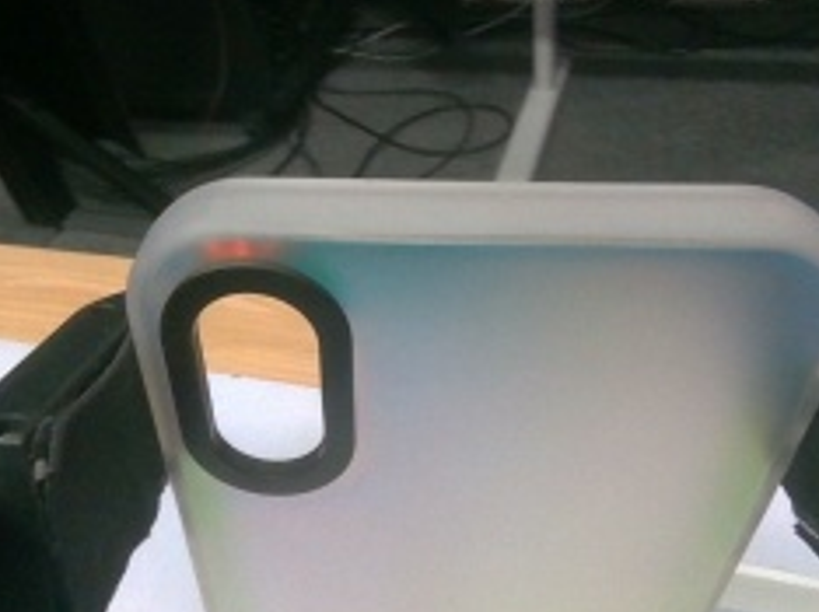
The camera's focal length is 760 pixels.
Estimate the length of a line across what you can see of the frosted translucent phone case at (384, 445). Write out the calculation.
True size: about 6.4 cm
Edge pixels: (162, 445), (792, 445)
Apparent size = 792 - 162 = 630 px
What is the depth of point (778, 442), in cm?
7.7
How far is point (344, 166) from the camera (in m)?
1.638
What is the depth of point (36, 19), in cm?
138.7
